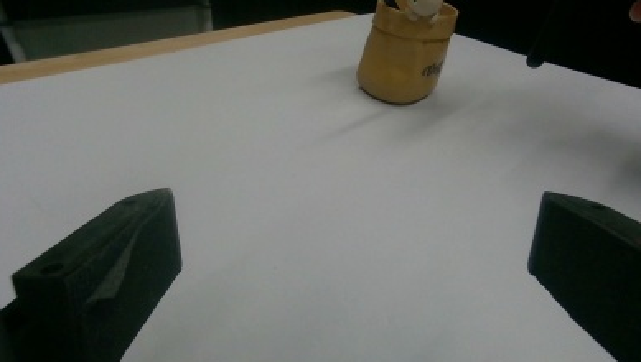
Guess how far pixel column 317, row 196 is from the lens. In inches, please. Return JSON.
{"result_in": 8.8}
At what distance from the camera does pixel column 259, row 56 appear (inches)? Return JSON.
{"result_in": 15.7}
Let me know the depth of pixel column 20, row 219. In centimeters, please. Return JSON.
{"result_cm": 18.6}
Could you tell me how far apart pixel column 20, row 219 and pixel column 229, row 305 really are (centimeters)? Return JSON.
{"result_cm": 12.5}
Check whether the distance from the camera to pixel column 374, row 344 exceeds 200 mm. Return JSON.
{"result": false}
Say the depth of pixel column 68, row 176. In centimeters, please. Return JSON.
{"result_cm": 21.5}
